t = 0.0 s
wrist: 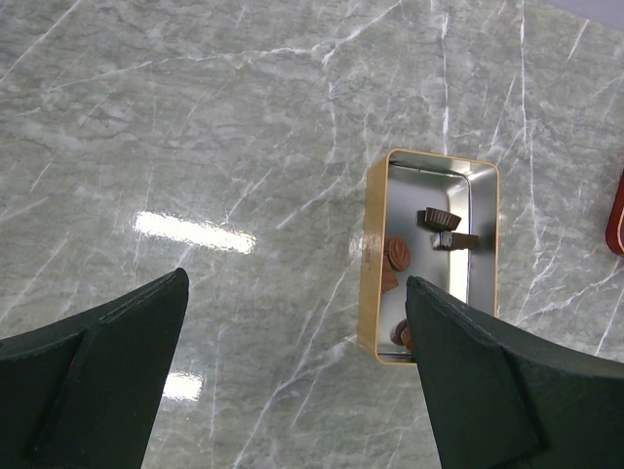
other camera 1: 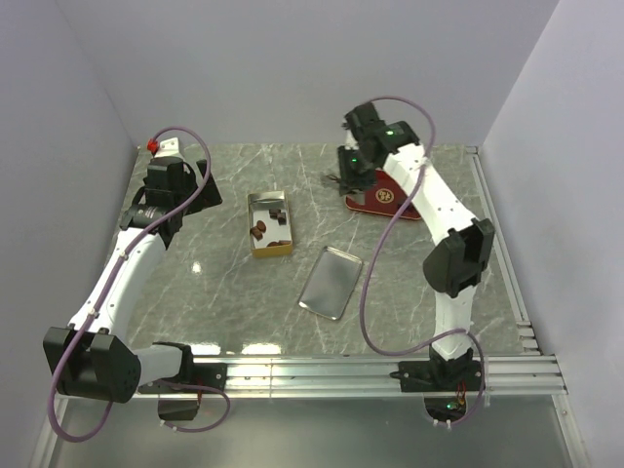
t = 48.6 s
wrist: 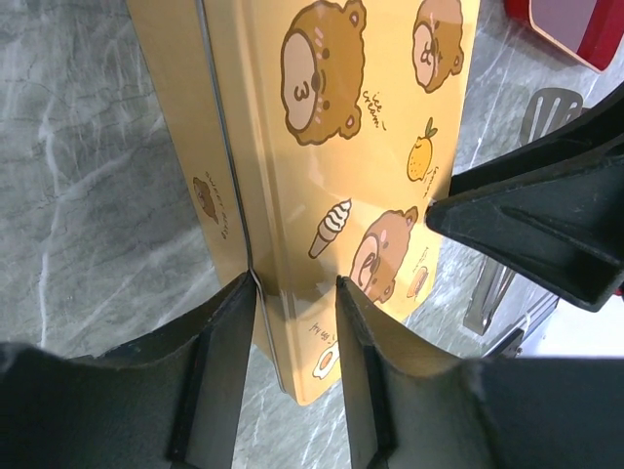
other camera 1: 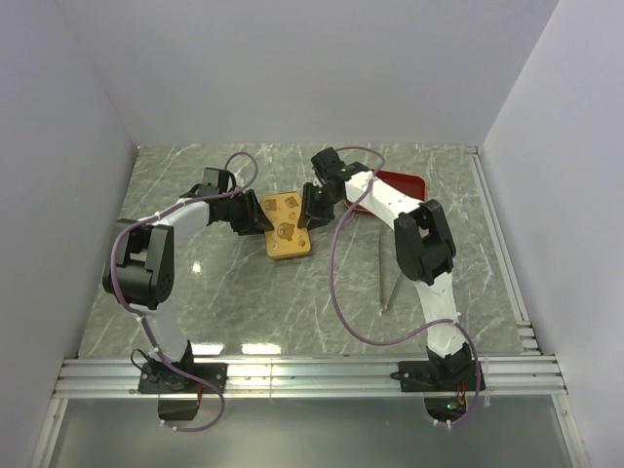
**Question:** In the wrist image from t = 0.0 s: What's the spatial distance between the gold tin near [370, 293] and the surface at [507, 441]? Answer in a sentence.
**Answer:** Going straight from the gold tin near [370, 293] to the surface at [507, 441] covers 274 millimetres.

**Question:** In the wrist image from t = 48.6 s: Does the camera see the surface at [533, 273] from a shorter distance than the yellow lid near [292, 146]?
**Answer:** No.

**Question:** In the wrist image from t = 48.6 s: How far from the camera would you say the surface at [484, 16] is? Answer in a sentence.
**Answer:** The distance from the camera to the surface at [484, 16] is 258 millimetres.

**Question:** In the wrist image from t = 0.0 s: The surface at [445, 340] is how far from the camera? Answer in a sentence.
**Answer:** The range from the camera to the surface at [445, 340] is 106 millimetres.

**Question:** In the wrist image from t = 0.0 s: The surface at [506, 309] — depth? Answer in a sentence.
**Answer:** The camera sees the surface at [506, 309] at a depth of 404 millimetres.

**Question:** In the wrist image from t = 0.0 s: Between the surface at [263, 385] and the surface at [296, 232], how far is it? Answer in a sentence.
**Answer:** The surface at [296, 232] and the surface at [263, 385] sit about 145 millimetres from each other.

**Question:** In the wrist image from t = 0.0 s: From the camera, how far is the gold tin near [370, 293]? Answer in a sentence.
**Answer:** Relative to the camera, the gold tin near [370, 293] sits at a depth of 346 millimetres.

